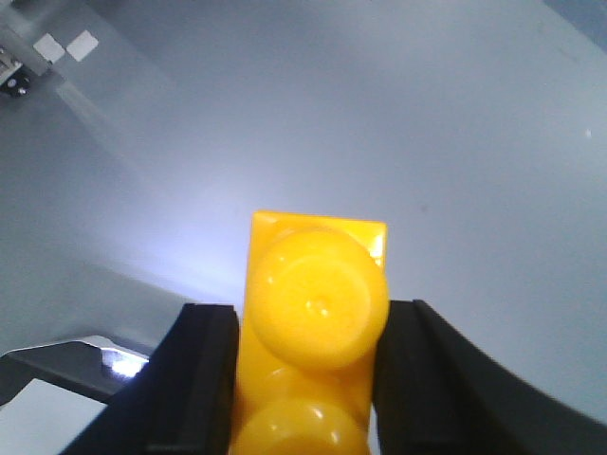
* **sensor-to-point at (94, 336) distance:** 40 in
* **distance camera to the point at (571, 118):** 44 in
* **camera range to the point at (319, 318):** 4 in
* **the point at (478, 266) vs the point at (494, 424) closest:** The point at (494, 424)
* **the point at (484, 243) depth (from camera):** 42 in
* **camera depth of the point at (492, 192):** 43 in
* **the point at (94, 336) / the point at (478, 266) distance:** 34 in
